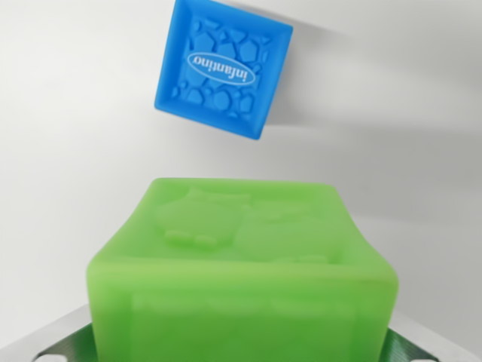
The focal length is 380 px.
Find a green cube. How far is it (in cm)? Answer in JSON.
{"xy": [223, 271], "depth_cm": 7.0}
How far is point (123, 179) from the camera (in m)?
0.246
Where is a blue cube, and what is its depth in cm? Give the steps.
Pixel: (224, 56)
Endpoints: (166, 49), (277, 83)
Apparent size = √((277 − 166)² + (83 − 49)²) = 116 px
Physical size ≈ 5.4 cm
Distance from the camera = focal length × physical size / apparent size = 380 × 5.4 / 116 = 17.7 cm
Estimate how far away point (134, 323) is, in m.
0.074
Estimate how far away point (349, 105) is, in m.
0.233
